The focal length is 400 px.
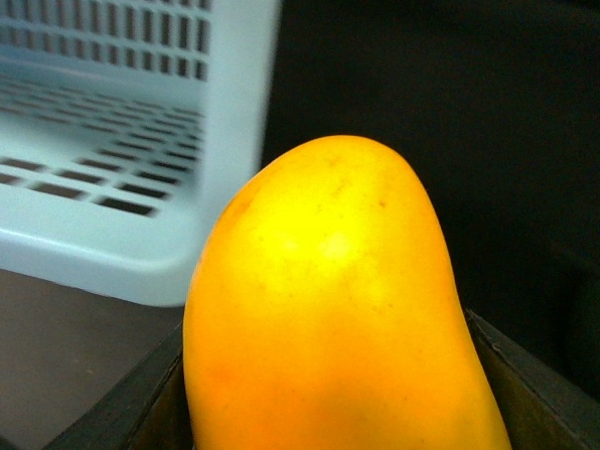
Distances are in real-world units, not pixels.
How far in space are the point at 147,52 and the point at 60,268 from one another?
0.229 metres

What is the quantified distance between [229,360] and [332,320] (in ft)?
0.061

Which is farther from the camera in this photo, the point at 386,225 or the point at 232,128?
the point at 232,128

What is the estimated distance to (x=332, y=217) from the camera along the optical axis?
0.068m

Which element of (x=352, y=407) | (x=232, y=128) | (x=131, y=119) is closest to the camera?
(x=352, y=407)

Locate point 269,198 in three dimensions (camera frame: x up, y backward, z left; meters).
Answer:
(0.005, -0.072, 0.005)

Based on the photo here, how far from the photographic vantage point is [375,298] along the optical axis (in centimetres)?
6.6

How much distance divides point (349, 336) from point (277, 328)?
12 millimetres

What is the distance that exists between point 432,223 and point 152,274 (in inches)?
4.11

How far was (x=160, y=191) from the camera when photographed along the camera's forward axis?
0.641ft

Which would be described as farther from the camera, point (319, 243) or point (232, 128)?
point (232, 128)

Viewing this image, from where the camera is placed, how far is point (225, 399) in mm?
66

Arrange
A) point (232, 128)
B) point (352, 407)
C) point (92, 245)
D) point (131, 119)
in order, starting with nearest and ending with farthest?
point (352, 407) < point (232, 128) < point (92, 245) < point (131, 119)

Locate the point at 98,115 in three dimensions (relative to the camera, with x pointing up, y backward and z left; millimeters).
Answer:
(80, -288, 146)

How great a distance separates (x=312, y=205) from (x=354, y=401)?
1.28 inches

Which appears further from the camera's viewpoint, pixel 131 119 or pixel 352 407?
pixel 131 119

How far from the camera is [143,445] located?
64mm

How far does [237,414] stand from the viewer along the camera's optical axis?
2.59 inches

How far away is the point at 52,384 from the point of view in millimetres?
359

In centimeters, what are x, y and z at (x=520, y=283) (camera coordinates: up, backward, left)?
(-4.9, -33.6, -18.5)

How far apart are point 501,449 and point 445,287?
3.0 centimetres

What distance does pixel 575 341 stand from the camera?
0.301 meters

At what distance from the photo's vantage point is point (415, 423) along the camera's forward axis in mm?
64
